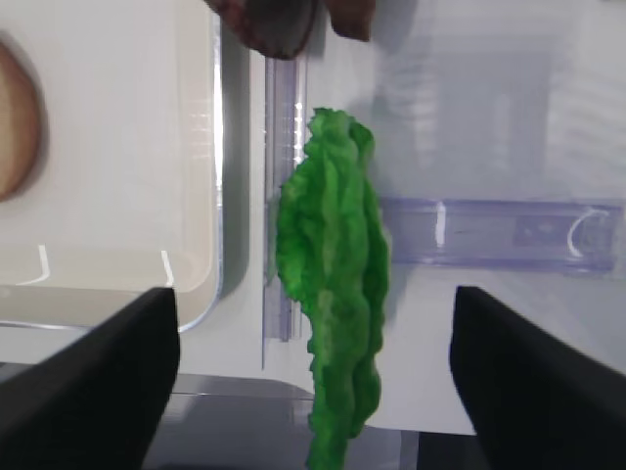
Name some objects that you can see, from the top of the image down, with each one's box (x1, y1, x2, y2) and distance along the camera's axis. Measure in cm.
1. white plastic tray: [0, 0, 223, 329], 24.2 cm
2. dark reddish brown object: [204, 0, 376, 59], 16.4 cm
3. white plastic tray: [265, 0, 626, 434], 22.0 cm
4. brown round food: [0, 44, 41, 201], 22.0 cm

